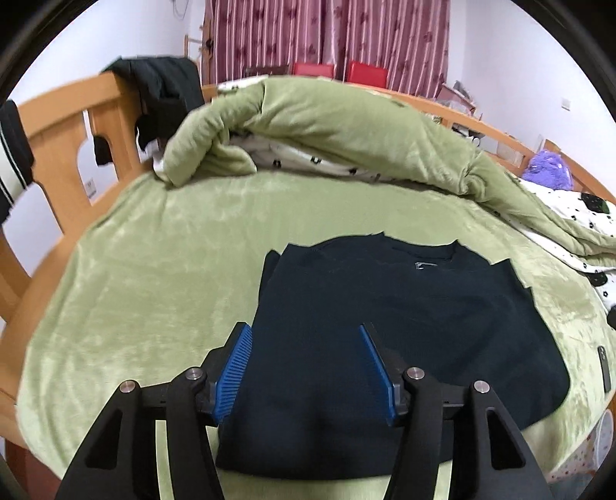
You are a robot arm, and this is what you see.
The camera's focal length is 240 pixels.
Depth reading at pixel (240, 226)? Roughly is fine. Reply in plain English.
That's 424 millimeters.
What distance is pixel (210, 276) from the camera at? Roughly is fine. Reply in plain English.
Somewhere near 335 millimeters.
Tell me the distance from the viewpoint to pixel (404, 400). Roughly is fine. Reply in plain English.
64 millimeters from the camera.
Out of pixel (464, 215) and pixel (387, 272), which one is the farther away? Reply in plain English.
Pixel (464, 215) is further away.
